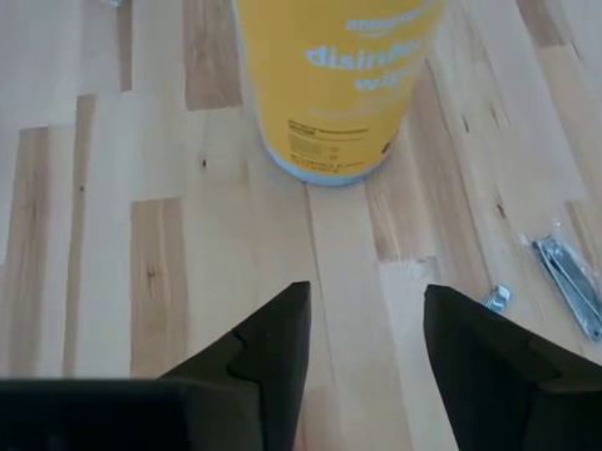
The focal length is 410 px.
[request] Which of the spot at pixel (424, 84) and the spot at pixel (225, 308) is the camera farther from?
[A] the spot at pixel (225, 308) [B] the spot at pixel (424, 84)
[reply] B
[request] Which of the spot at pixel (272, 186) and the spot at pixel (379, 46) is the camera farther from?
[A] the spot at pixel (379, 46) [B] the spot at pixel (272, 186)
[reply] B
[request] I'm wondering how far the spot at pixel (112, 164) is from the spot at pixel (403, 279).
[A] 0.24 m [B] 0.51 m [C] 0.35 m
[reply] A
